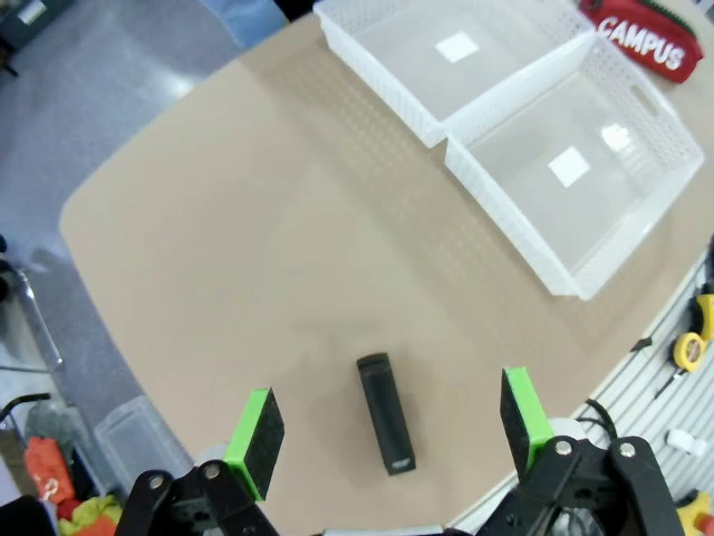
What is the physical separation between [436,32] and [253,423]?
0.517 meters

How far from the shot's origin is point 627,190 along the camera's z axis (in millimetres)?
429

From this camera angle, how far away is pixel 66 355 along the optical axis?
128.2cm

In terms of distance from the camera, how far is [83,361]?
1.275 m

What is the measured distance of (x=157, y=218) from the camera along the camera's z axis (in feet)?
1.416

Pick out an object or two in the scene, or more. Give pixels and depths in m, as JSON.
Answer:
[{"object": "stapler", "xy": [386, 415], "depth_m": 0.360}]

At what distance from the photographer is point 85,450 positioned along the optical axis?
1140 millimetres

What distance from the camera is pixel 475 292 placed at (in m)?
0.416

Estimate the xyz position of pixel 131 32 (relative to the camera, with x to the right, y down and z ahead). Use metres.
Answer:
(-1.129, -1.200, 1.536)

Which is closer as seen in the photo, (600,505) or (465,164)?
(600,505)

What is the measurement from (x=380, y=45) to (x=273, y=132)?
179 millimetres

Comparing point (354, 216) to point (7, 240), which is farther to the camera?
point (7, 240)

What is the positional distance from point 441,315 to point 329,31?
0.342 m

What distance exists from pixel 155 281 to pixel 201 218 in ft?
0.294

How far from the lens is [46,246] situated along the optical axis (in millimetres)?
1360

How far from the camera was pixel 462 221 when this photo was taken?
42.7 centimetres

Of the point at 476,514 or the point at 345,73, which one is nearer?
the point at 345,73

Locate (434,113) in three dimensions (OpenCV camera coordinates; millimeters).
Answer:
(89, -188, 443)
